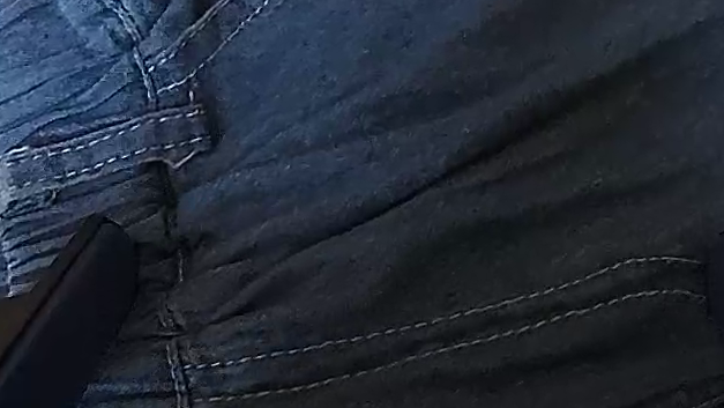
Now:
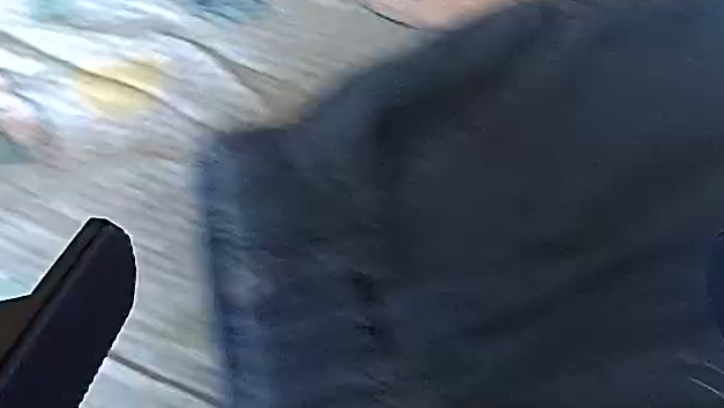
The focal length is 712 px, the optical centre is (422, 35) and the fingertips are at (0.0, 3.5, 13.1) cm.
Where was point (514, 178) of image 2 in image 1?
out of view
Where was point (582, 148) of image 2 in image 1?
out of view
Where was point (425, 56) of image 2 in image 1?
out of view
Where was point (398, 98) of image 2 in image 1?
out of view
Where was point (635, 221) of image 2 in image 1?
[558, 39]
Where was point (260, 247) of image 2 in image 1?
[2, 133]
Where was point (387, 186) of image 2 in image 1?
[180, 26]
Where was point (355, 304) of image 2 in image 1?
[138, 205]
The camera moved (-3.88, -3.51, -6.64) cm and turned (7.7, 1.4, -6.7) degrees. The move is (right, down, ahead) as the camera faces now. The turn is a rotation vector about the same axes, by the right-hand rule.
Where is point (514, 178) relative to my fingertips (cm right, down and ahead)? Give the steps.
In image 1: out of view, so can't triangulate
Depth by eye ≈ 20.2 cm
Right of the camera = (x - centre x) · depth / focal length = (514 - 422) · 20.2 / 712 = 2.6 cm
Down from the camera = (y - centre y) · depth / focal length = (178 - 35) · 20.2 / 712 = 4.1 cm
Offset = (right, down, depth) - fingertips = (2.6, 4.1, 20.2) - (0.0, 3.5, 13.1) = (2.6, 0.6, 7.1) cm
Would closing now pinch that exact spot? no
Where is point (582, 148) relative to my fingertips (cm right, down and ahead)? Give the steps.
In image 1: out of view, so can't triangulate
Depth by eye ≈ 21.3 cm
Right of the camera ≈ 4.9 cm
Down from the camera ≈ 3.5 cm
Offset = (right, down, depth) - fingertips = (4.9, 3.5, 21.3) - (0.0, 3.5, 13.1) = (4.9, 0.0, 8.2) cm
Would closing now pinch that exact spot? no
